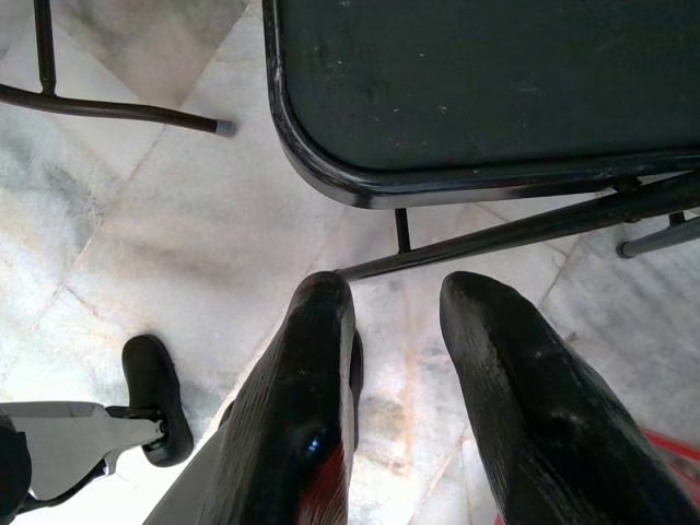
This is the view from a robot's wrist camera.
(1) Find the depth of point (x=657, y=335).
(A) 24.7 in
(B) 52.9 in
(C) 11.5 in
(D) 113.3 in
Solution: A
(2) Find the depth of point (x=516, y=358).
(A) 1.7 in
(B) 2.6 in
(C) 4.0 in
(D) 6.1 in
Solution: B
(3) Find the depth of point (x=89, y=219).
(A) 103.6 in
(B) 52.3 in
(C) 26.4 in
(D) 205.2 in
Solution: C
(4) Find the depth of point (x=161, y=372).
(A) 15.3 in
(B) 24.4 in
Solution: B
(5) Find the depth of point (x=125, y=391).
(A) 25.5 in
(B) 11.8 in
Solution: A
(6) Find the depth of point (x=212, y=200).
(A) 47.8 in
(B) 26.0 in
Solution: B
